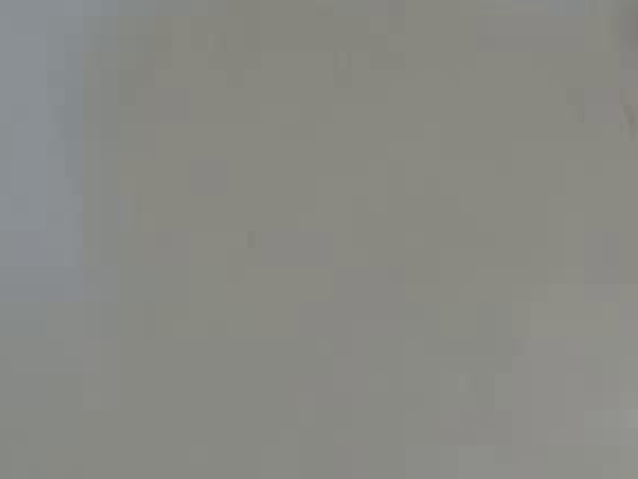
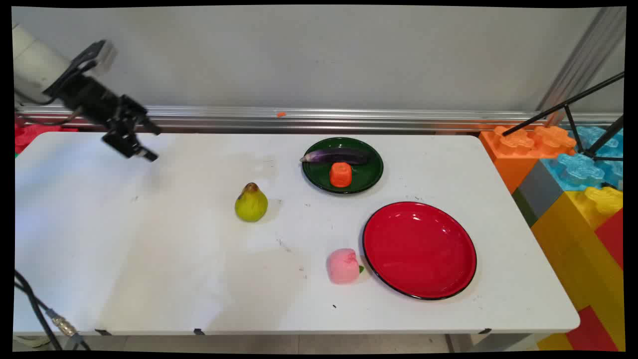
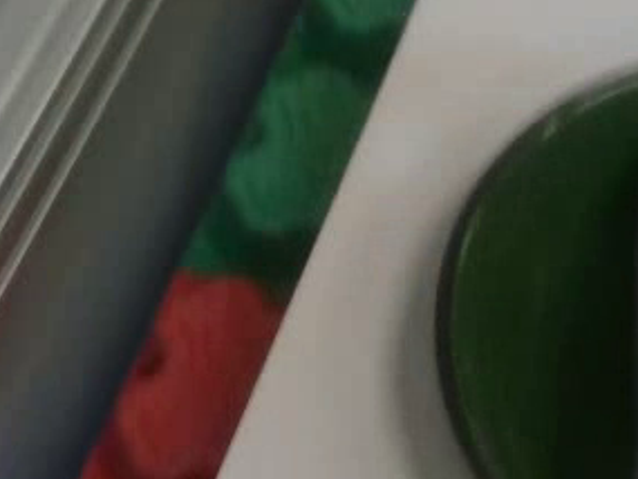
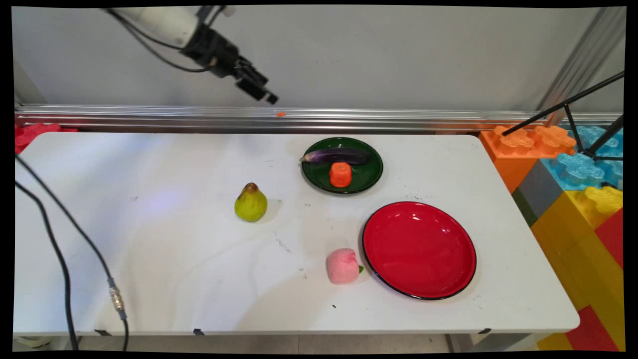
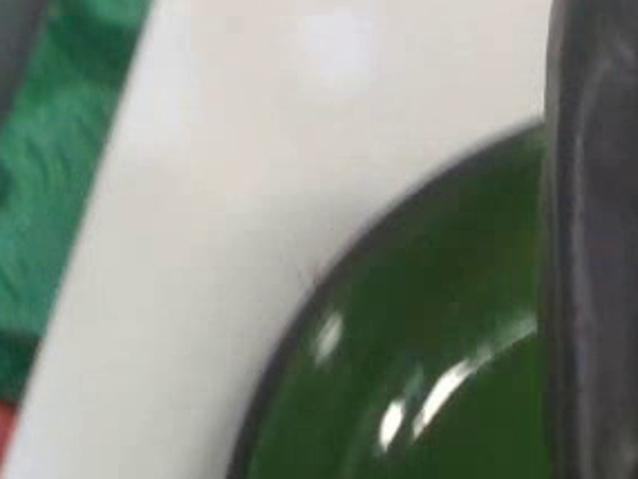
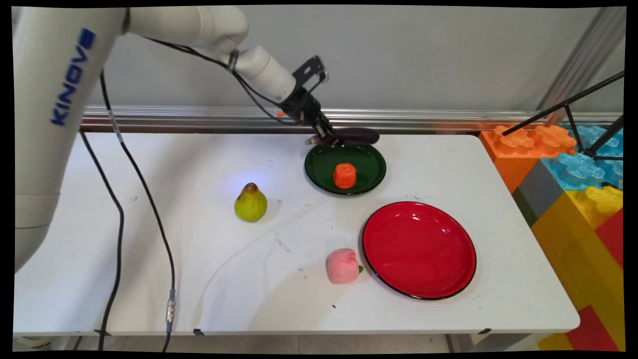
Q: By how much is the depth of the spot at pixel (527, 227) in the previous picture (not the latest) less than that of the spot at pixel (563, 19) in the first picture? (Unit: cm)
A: 9.5
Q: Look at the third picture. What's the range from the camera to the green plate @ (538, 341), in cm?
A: 46.6
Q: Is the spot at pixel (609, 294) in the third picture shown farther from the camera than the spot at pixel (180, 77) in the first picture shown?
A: yep
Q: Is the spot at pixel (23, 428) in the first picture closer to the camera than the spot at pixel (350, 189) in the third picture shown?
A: yep
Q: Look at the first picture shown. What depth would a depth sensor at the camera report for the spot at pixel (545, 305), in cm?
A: 37.6
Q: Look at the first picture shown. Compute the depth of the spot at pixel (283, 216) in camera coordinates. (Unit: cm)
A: 39.0
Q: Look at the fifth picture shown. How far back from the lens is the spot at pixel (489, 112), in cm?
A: 34.1
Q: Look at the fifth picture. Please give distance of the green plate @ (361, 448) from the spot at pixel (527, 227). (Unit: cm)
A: 6.4
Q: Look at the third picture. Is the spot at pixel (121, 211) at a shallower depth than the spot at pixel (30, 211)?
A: nope
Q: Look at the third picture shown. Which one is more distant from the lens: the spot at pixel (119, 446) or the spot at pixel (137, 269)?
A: spot at pixel (137, 269)
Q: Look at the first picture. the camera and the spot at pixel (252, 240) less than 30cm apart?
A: nope
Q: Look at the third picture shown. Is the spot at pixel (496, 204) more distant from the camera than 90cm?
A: nope
